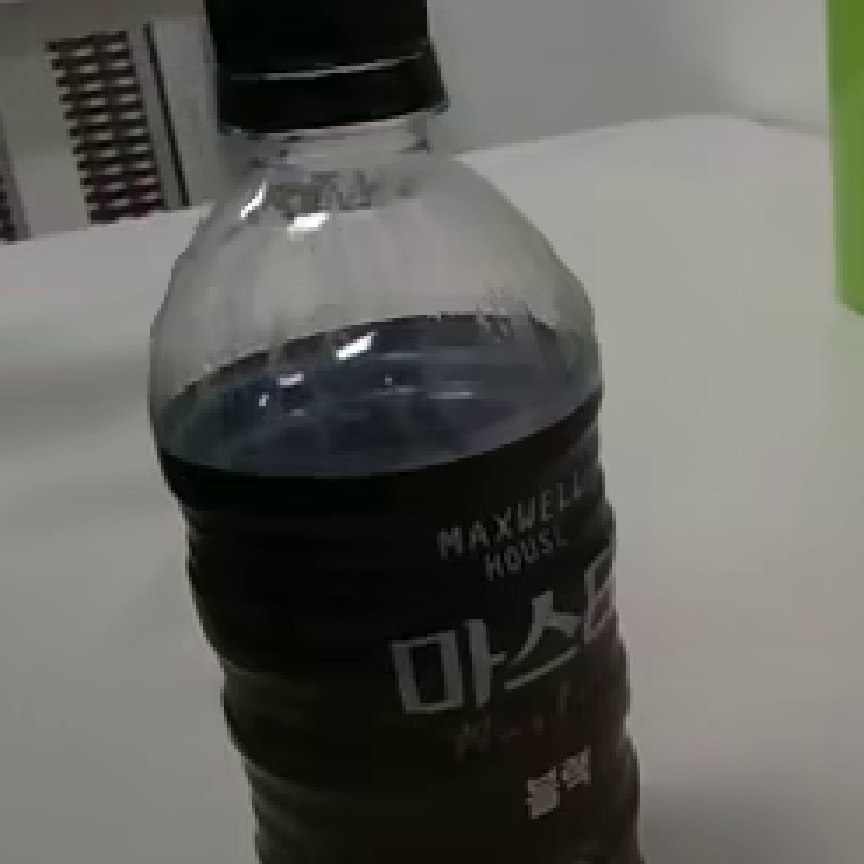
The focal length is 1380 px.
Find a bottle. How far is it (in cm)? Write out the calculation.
Location: (376, 428)
Endpoints: (191, 534), (602, 496)
Span in pixels = √((602 − 191)² + (534 − 496)²) = 413 px
Actual span ≈ 6.0 cm
Depth = focal length × actual span / span in pixels = 1380 × 6.0 / 413 = 20.0 cm
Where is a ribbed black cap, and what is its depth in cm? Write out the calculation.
Location: (334, 33)
Endpoints: (214, 50), (429, 23)
Span in pixels = √((429 − 214)² + (50 − 23)²) = 217 px
Actual span ≈ 2.9 cm
Depth = focal length × actual span / span in pixels = 1380 × 2.9 / 217 = 18.4 cm
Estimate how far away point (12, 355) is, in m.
0.64
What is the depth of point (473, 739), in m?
0.20
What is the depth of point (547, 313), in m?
0.20
